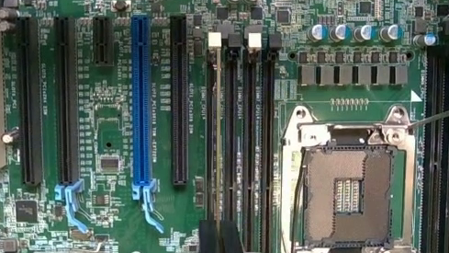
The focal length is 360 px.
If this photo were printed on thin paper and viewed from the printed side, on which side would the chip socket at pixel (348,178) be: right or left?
right

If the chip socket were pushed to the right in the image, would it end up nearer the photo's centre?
no

